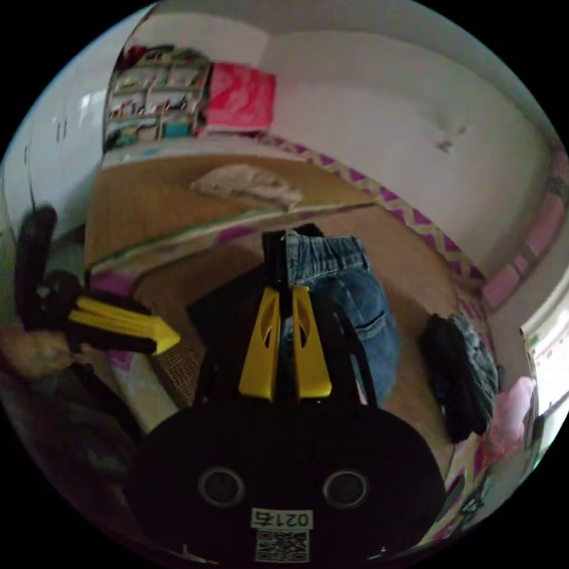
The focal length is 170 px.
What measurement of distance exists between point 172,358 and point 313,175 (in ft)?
4.788

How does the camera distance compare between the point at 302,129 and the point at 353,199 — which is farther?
the point at 302,129

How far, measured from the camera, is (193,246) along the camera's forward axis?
39.1 centimetres

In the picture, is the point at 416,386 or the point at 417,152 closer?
the point at 416,386

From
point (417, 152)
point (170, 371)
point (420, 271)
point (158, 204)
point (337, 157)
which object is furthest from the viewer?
point (337, 157)

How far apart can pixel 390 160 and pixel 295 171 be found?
0.969 metres

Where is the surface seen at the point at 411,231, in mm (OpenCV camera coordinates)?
(1071, -452, 1221)

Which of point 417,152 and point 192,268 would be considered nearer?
point 192,268

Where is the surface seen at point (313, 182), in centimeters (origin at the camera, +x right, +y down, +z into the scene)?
(19.3, -69.8, 108.0)

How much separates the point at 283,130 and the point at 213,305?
97.01 inches

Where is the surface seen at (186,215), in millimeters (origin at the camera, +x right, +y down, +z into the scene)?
(-292, -204, 453)

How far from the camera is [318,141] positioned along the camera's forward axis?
5.155 feet

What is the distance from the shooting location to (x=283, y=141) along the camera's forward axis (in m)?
1.809

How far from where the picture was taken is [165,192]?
512mm

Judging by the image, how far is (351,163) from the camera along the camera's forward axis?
4.834ft

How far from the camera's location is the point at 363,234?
2.454ft

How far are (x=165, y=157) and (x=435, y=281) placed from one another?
1773 mm

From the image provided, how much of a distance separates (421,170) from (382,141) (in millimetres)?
460

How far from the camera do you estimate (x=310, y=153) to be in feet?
5.547

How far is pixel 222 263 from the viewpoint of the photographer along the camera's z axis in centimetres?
38.4

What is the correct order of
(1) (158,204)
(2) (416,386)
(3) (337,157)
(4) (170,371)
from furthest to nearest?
(3) (337,157) → (1) (158,204) → (2) (416,386) → (4) (170,371)

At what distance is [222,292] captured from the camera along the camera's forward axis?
0.328 m

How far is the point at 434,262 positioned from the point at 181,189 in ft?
5.066
